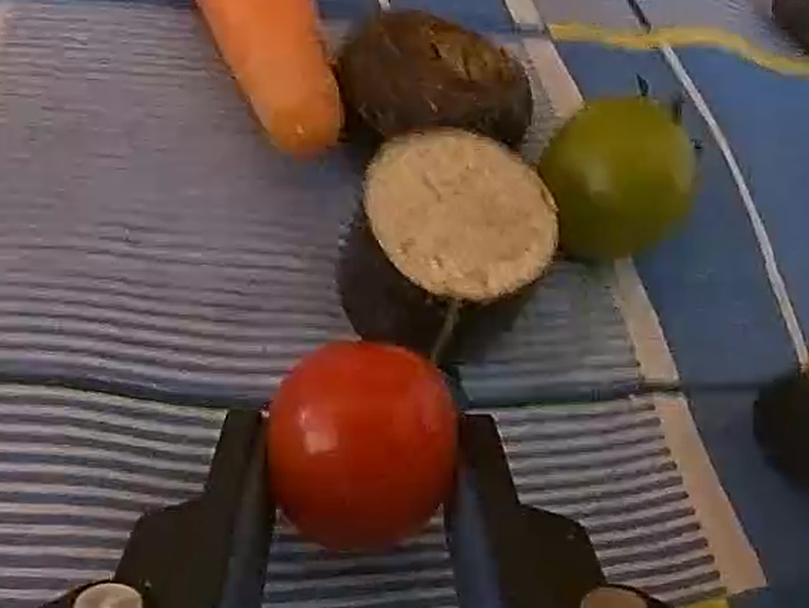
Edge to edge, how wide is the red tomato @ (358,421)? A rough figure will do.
Around 24 mm, I'd say.
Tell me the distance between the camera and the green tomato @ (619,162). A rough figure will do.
That's 159 mm.
